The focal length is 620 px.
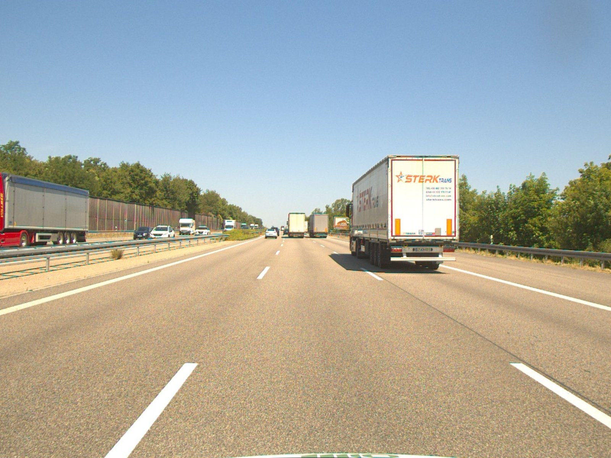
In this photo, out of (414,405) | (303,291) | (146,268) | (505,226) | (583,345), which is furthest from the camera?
(505,226)

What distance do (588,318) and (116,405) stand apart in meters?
8.71

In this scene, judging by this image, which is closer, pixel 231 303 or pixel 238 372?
pixel 238 372

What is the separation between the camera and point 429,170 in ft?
68.7

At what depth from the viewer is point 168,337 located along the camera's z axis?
27.8ft

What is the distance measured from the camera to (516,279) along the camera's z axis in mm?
19590

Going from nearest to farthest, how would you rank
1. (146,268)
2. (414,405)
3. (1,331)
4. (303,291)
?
(414,405), (1,331), (303,291), (146,268)

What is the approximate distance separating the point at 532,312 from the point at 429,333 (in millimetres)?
3526

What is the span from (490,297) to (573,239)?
23292 millimetres

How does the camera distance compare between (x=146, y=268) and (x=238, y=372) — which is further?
(x=146, y=268)

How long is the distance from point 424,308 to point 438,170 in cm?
986

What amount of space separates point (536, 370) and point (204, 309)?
255 inches

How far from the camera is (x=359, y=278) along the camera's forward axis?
19.1m

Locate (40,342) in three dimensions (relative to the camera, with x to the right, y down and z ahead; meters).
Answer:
(-3.50, 1.42, 8.21)

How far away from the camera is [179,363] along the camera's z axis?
697 centimetres

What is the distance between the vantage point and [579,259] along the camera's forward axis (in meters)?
33.5

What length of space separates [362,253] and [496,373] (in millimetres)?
25059

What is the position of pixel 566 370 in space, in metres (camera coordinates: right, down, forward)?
(2.91, 1.50, 6.82)

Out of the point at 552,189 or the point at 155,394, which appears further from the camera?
the point at 552,189

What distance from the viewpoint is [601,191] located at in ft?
112

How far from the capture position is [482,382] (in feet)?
20.4

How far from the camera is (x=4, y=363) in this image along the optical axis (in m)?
6.86

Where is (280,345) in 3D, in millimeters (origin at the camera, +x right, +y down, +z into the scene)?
(-329, 1446, 8007)
